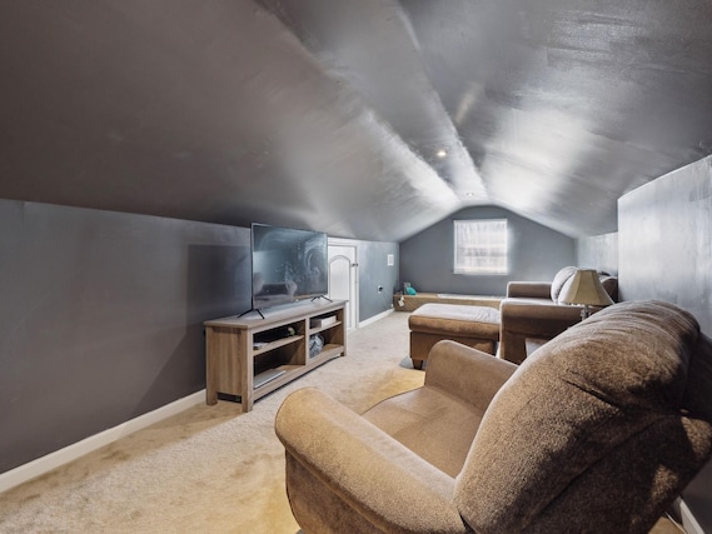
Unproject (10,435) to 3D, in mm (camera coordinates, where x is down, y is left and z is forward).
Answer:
(815, 1661, 1764)

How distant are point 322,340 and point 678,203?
3175 millimetres

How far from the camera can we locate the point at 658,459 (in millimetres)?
610

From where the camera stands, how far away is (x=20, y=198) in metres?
1.77

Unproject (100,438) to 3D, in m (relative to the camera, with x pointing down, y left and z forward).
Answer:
(0.99, 1.47, 2.09)

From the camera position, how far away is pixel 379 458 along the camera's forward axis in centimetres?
87

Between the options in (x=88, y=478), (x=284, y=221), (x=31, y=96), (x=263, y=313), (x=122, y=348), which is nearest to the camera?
(x=31, y=96)

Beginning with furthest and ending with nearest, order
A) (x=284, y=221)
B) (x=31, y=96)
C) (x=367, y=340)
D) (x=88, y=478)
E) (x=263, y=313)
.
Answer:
(x=367, y=340) > (x=284, y=221) > (x=263, y=313) > (x=88, y=478) > (x=31, y=96)

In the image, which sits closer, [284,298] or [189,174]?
[189,174]

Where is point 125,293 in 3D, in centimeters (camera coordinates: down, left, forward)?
(16, 142, 222)

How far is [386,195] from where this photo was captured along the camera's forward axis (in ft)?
13.7

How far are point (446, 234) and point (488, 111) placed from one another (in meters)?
5.11

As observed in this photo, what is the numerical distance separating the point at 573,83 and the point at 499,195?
13.4ft

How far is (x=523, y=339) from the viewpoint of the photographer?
2.74 m

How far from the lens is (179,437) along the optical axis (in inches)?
86.4

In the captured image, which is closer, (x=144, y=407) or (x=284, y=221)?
(x=144, y=407)

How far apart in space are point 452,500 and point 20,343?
2.14 metres

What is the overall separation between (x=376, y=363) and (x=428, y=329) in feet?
2.32

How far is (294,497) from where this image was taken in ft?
3.77

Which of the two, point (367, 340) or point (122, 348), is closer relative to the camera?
point (122, 348)

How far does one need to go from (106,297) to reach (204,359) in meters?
0.88

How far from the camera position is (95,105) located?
1.49 m

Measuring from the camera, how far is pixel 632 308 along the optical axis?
0.94 m
